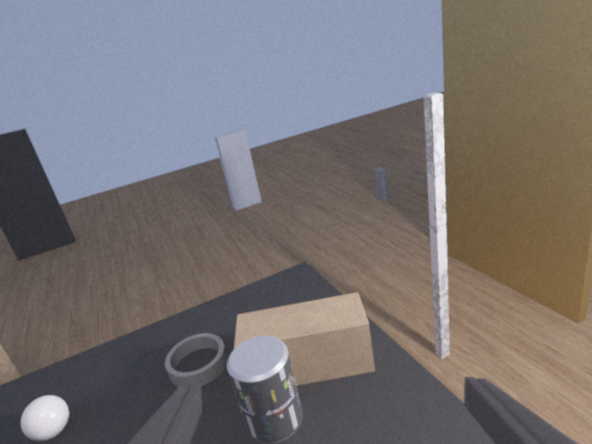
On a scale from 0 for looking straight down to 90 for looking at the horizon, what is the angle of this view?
65°

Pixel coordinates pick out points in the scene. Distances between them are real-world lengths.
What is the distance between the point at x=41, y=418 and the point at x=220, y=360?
9.5 inches

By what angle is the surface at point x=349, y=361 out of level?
90°

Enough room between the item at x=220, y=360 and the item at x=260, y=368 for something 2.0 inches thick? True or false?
True

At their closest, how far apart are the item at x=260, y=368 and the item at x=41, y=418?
9.9 inches

